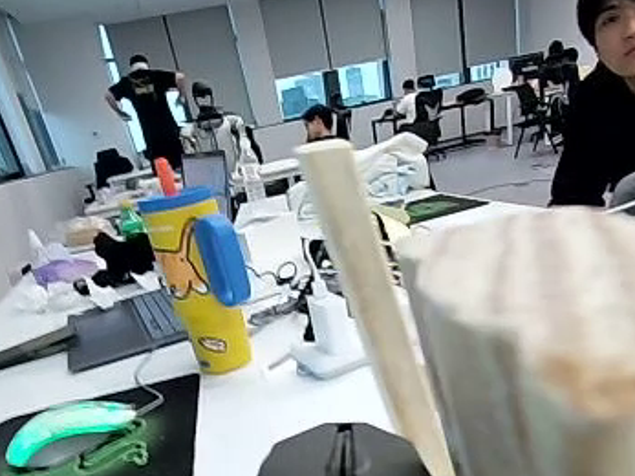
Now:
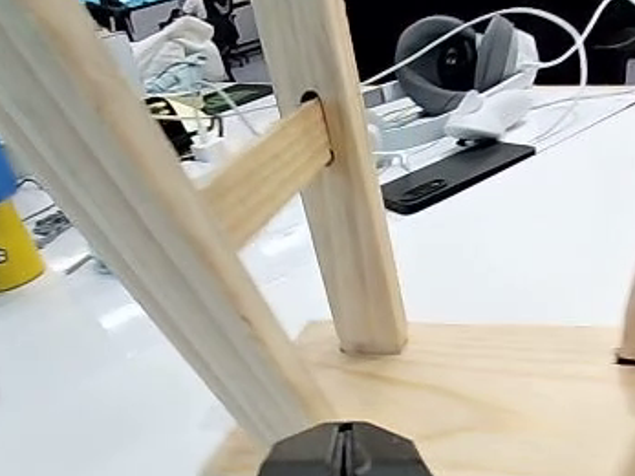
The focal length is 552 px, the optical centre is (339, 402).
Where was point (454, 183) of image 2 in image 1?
out of view
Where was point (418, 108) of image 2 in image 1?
hidden
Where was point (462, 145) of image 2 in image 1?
out of view
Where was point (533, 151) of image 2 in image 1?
out of view
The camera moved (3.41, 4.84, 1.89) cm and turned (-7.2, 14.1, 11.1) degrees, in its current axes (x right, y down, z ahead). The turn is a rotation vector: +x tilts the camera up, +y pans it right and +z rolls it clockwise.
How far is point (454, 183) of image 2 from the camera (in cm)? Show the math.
Same point in image 1: out of view, so can't triangulate
Depth ≈ 52.8 cm
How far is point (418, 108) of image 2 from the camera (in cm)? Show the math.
Same point in image 1: hidden, so can't triangulate
Depth ≈ 77.2 cm
